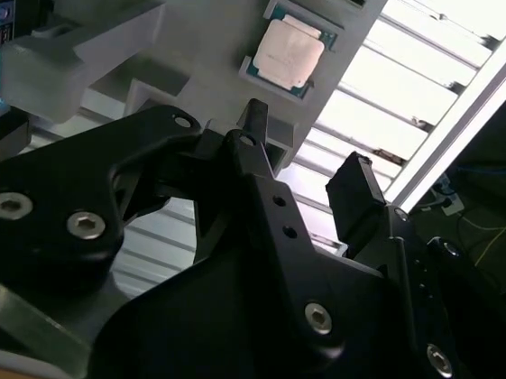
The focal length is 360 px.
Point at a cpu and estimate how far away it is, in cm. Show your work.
Position in the image: (287, 52)
Edges: (273, 83), (303, 23)
Size in the image = √((303 − 273)² + (83 − 23)²) = 67 px
True size ≈ 4.8 cm
Distance from the camera = focal length × true size / size in the image = 360 × 4.8 / 67 = 25.8 cm
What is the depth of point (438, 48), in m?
0.27
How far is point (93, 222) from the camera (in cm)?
6.5
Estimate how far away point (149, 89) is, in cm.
25.2
